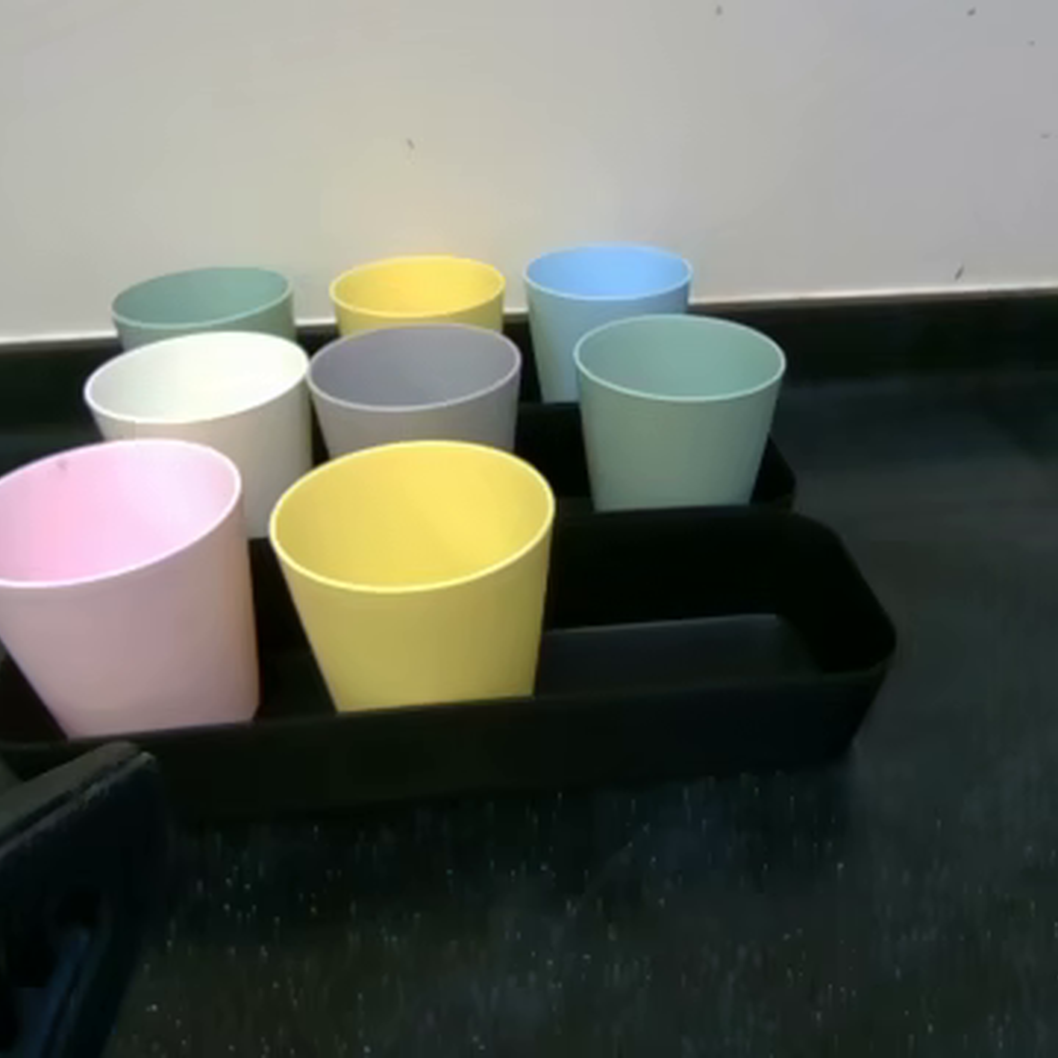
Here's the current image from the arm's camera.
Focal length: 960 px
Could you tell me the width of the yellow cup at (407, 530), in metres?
Around 0.066 metres across.
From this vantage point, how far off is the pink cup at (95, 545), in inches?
I'd say 11.4 inches.
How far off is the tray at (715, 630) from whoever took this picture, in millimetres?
345 millimetres, roughly.
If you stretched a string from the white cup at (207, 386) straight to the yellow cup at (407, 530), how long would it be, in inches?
I'd say 4.6 inches.
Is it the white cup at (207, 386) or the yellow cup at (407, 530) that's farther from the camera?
The white cup sits farther back.
